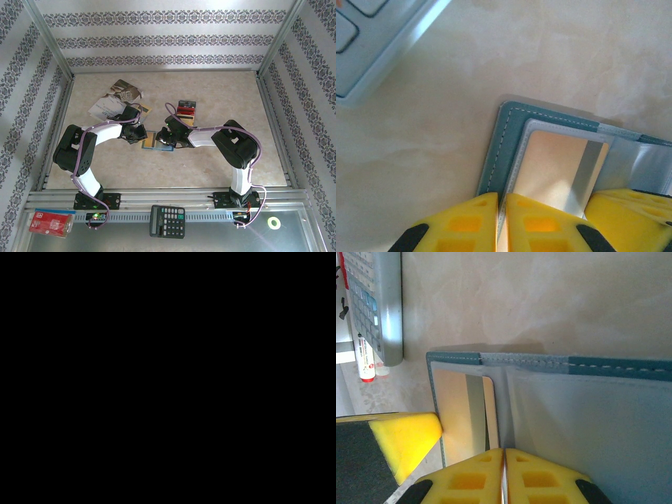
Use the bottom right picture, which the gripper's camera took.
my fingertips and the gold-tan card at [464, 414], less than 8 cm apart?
yes
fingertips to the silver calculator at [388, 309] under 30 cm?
yes
